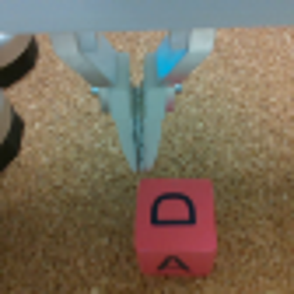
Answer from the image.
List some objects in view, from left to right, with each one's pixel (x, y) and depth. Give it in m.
black and beige object: [12, 131]; 0.224 m
black and beige object: [19, 54]; 0.254 m
red letter cube: [176, 229]; 0.164 m

